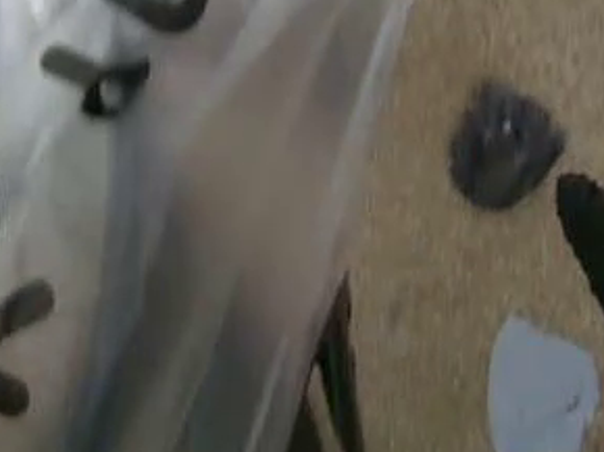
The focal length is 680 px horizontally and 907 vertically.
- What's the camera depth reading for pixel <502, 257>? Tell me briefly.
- Somewhere near 40.8 centimetres.
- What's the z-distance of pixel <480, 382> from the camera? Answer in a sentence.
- The camera is 39.1 centimetres from pixel <480, 382>.
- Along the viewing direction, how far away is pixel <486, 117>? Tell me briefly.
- Looks like 43.5 centimetres.
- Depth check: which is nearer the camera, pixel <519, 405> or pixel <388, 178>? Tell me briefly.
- Pixel <519, 405>, by the look of it.
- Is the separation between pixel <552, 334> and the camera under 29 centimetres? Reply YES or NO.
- NO
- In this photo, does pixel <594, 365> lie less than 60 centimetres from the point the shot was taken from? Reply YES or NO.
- YES
